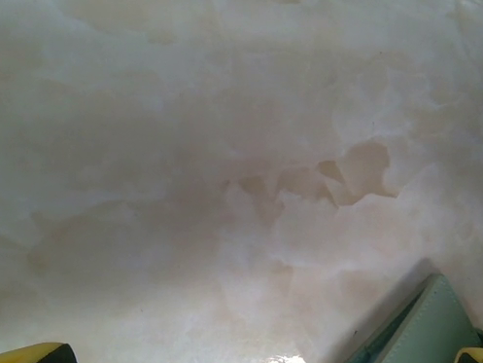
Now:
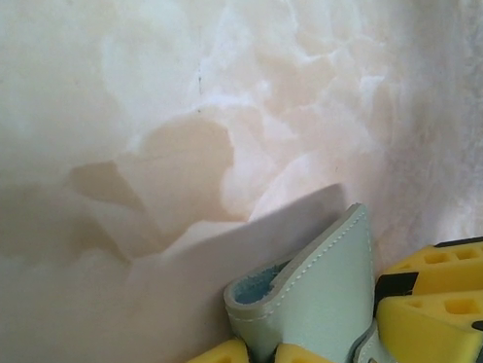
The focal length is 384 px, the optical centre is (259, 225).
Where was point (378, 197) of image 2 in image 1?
out of view
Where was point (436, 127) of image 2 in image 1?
out of view
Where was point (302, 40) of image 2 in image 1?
[434, 96]
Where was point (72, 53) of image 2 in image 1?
[322, 116]
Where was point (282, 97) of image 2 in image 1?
[419, 130]
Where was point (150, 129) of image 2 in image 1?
[349, 147]
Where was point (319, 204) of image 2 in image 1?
[445, 195]
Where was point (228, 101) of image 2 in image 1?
[387, 133]
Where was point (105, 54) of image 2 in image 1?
[334, 115]
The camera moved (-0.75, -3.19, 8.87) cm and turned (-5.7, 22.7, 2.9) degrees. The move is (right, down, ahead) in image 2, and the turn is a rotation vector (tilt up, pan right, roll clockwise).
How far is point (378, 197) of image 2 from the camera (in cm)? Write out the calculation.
In image 1: out of view, so can't triangulate
Depth by eye: about 16.0 cm
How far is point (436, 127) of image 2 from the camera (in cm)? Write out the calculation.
In image 1: out of view, so can't triangulate
Depth by eye: about 20.8 cm
